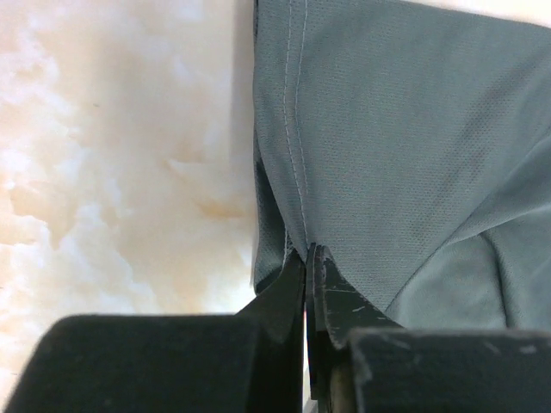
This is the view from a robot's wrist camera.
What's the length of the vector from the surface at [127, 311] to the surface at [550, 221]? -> 218mm
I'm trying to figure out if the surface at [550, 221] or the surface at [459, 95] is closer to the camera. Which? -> The surface at [459, 95]
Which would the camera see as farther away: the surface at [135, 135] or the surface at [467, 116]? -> The surface at [467, 116]
